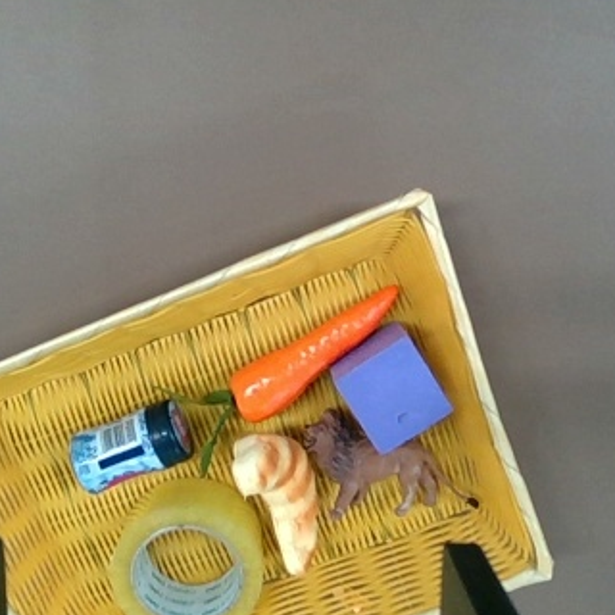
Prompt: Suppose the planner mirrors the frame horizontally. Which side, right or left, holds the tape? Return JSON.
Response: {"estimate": "right"}

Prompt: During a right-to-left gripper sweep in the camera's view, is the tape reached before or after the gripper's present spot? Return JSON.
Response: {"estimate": "after"}

